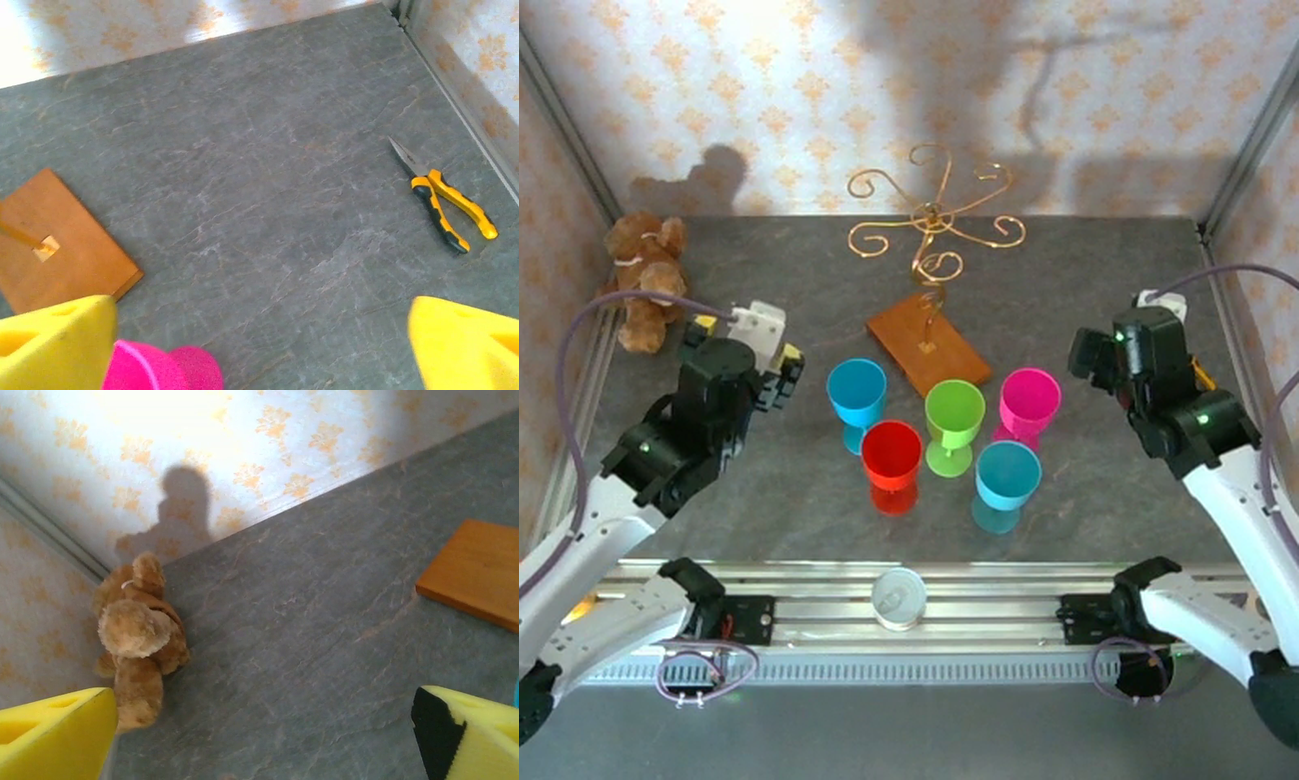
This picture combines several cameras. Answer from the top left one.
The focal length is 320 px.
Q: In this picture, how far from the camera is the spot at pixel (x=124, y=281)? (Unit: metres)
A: 0.339 metres
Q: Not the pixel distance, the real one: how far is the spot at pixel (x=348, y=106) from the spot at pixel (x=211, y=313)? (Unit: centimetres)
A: 32.4 centimetres
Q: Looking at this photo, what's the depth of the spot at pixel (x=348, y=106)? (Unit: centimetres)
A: 44.7 centimetres
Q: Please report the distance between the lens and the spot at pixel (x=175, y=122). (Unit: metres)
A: 0.464 metres
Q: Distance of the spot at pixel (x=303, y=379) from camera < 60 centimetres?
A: yes
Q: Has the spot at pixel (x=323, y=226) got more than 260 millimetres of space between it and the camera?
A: yes
